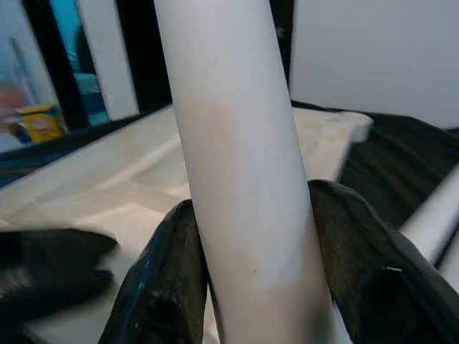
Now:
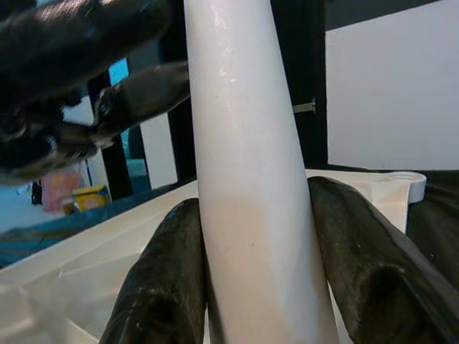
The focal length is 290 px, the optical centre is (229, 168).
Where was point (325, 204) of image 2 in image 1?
on the gripper
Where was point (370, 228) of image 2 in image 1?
on the gripper
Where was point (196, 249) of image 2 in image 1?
on the gripper
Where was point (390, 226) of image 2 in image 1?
on the gripper
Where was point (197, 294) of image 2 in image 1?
on the gripper
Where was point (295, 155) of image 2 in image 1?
moved
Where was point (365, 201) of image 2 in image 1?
on the gripper
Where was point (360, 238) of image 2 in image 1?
on the gripper
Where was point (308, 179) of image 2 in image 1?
on the gripper
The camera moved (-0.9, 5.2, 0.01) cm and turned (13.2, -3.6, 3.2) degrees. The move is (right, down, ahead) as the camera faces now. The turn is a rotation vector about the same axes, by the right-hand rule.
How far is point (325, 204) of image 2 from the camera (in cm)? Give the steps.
In image 1: it moves with the camera, so can't triangulate
Estimated depth ≈ 7.4 cm
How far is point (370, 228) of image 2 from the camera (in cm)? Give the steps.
In image 1: it moves with the camera, so can't triangulate
Estimated depth ≈ 6.2 cm
